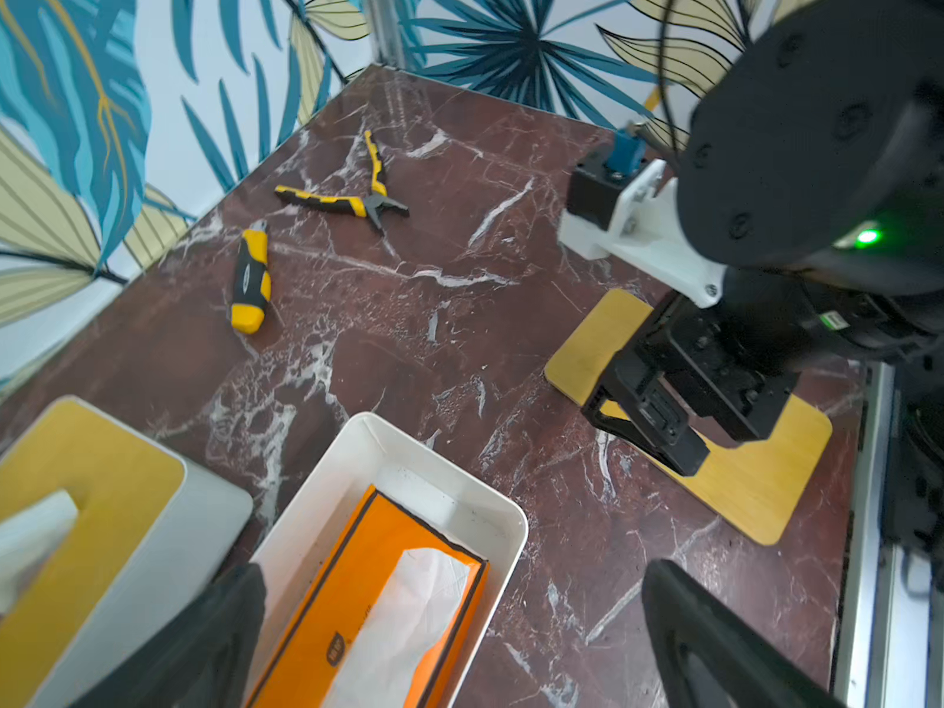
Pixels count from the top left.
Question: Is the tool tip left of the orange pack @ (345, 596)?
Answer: no

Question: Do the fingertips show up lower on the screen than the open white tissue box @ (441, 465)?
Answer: yes

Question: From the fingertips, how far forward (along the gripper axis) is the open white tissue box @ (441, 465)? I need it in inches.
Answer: 5.6 in

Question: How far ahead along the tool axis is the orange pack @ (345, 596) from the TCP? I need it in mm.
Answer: 81 mm

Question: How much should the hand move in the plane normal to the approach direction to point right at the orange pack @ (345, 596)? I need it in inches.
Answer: 2.4 in left / 5.1 in down

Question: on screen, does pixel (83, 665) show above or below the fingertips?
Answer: below

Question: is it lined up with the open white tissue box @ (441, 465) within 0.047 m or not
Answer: no

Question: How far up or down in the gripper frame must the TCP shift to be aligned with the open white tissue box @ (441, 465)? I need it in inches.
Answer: 3.7 in down

